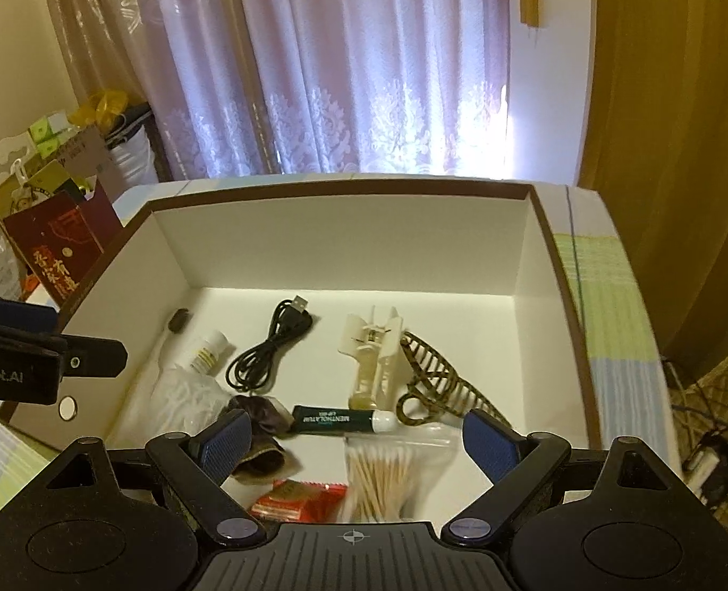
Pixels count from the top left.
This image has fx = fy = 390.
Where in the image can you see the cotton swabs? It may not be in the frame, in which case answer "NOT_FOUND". (x=381, y=476)
